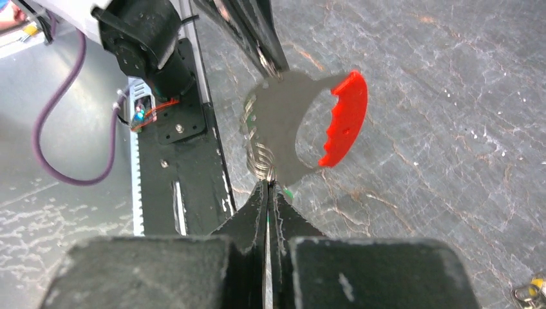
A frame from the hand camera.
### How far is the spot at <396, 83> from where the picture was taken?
14.2 inches

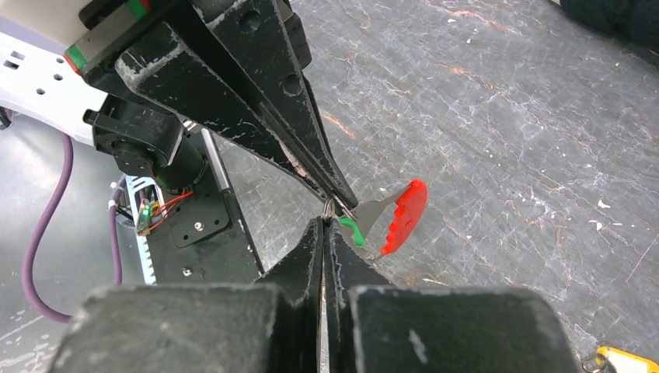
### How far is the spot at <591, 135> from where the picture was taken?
14.9 inches

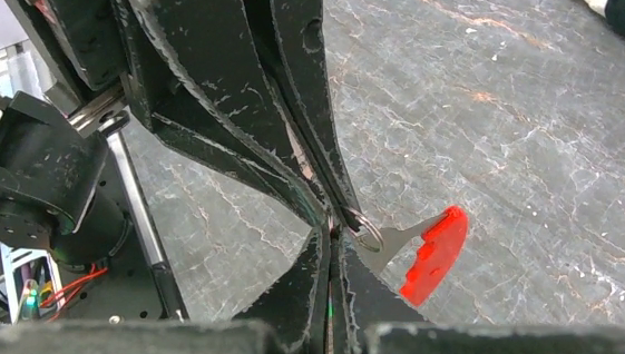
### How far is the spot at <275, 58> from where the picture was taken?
4.9 inches

